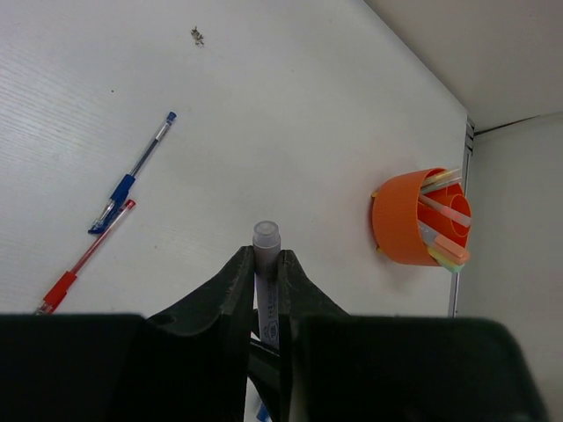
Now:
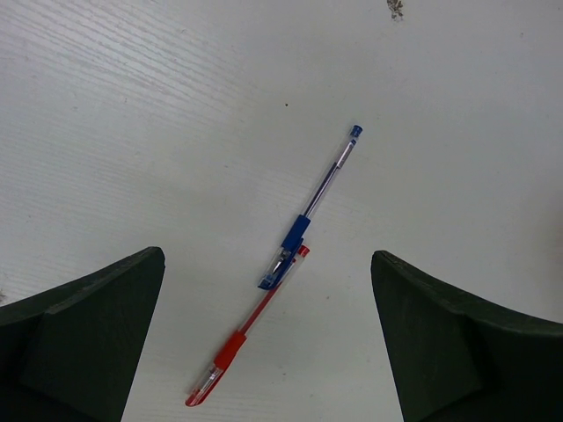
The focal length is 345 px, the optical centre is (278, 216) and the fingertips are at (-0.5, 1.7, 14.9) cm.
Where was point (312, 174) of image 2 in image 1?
[137, 144]
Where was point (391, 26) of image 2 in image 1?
[196, 49]
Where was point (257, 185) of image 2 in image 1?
[87, 149]
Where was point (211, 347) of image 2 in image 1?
[41, 287]
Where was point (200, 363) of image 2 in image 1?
[28, 302]
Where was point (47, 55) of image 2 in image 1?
out of view
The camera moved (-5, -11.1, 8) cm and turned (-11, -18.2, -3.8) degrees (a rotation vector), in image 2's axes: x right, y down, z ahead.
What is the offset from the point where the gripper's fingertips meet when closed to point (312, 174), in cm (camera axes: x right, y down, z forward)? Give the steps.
Match in image 1: (137, 144)
Lens distortion: small
With the camera's turn undone = (137, 144) rotated by (11, 18.2, 3.8) degrees = (256, 73)
Disparity in y = 73 − 174 = -101 px
Pixels from centre = 73 − 216 = -143 px
Depth = (focal length × move down − pixels from centre × move ahead) / disparity = (345 × (-11.1) − (-143) × 8) / (-101) = (-3829.5 − (-1144)) / (-101) = -2685.5 / (-101) = 26.6 cm
Right of the camera = (x − centre x) × depth / focal length = (312 − 278) × 26.6 / 345 = 2.6 cm
Down from the camera = (y − centre y) × depth / focal length = (174 − 216) × 26.6 / 345 = -3.2 cm
From the fingertips = (right, down, depth) − fingertips = (2.6, -3.2, 26.6) − (-0.5, 1.7, 14.9) = (3.1, -4.9, 11.7) cm
Is that point where the fingertips would close? no
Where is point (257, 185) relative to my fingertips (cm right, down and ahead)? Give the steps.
Match in image 1: (87, 149)
Lens distortion: small
With the camera's turn undone = (87, 149) rotated by (11, 18.2, 3.8) degrees = (212, 80)
Disparity in y = 80 − 185 = -105 px
Pixels from centre = 80 − 216 = -136 px
Depth = (focal length × move down − pixels from centre × move ahead) / disparity = (345 × (-11.1) − (-136) × 8) / (-105) = (-3829.5 − (-1088)) / (-105) = -2741.5 / (-105) = 26.1 cm
Right of the camera = (x − centre x) × depth / focal length = (257 − 278) × 26.1 / 345 = -1.6 cm
Down from the camera = (y − centre y) × depth / focal length = (185 − 216) × 26.1 / 345 = -2.3 cm
From the fingertips = (right, down, depth) − fingertips = (-1.6, -2.3, 26.1) − (-0.5, 1.7, 14.9) = (-1.1, -4.0, 11.2) cm
Is that point where the fingertips would close? no
